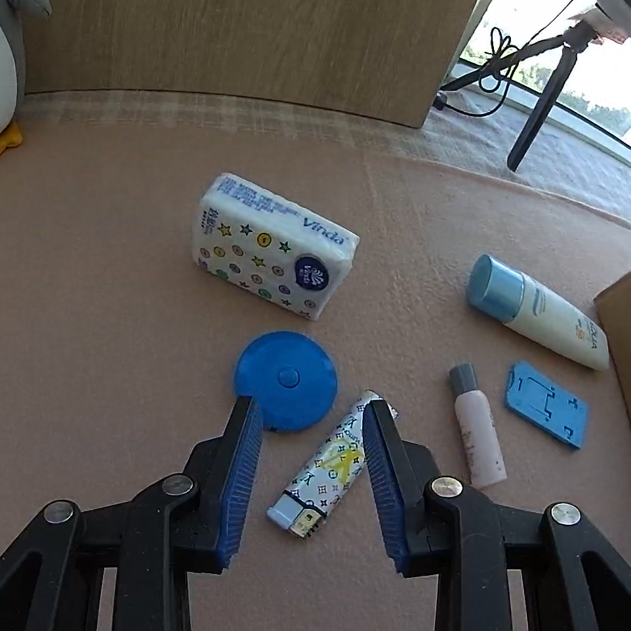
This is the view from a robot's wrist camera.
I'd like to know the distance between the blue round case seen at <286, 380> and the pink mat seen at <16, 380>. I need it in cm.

approx 13.7 cm

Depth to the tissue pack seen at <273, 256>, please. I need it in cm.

It's about 18.4 cm away.

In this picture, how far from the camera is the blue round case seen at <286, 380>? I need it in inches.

Approximately 7.3 in.

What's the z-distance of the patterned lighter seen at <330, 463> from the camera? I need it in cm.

17.5 cm from the camera.

